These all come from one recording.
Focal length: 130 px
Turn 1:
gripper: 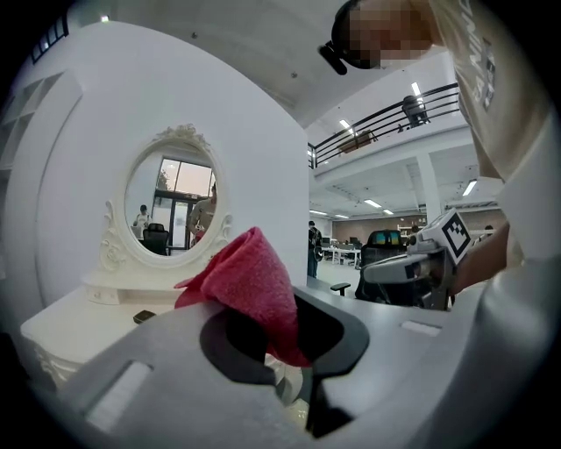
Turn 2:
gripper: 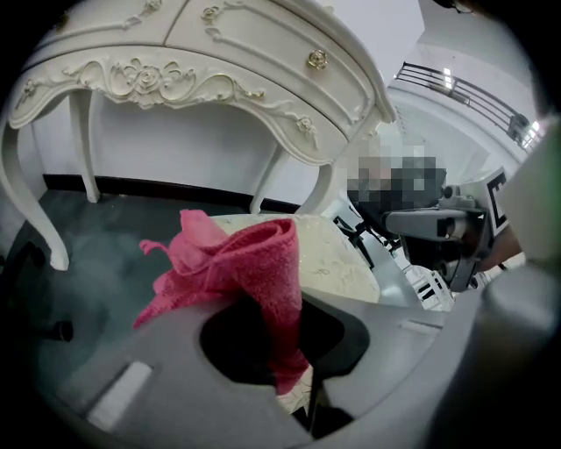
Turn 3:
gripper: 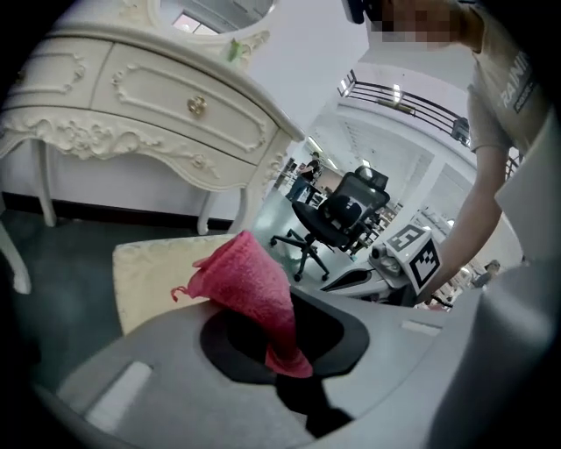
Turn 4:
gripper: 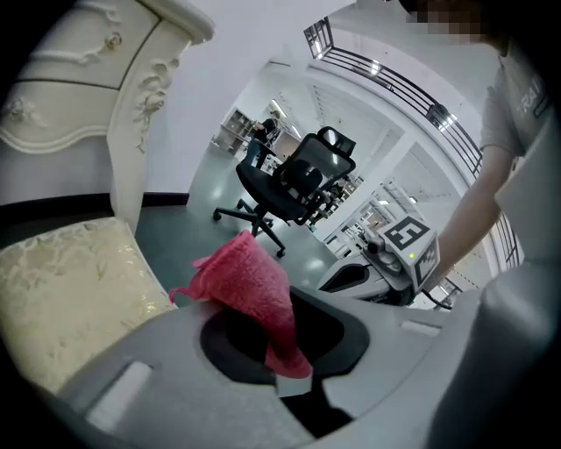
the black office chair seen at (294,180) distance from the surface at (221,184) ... 0.9 meters
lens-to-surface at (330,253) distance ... 2.1 meters
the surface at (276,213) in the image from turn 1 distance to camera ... 0.9 meters
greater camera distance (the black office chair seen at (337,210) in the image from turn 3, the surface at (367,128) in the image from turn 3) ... the surface at (367,128) in the image from turn 3
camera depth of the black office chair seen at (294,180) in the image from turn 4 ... 1.2 meters
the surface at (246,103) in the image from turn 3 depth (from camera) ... 0.2 meters
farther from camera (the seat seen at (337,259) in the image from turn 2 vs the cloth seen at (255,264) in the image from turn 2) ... the seat
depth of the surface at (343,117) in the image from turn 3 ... 2.7 meters
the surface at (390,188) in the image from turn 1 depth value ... 3.4 meters
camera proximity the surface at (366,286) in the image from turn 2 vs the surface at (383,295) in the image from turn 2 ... the surface at (366,286) in the image from turn 2
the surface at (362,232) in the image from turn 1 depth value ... 5.6 meters
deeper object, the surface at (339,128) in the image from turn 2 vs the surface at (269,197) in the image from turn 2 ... the surface at (269,197) in the image from turn 2
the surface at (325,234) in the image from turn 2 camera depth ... 0.3 meters
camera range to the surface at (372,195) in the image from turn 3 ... 1.2 meters
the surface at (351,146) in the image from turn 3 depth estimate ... 4.0 meters
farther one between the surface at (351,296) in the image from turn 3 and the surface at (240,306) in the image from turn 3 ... the surface at (351,296) in the image from turn 3
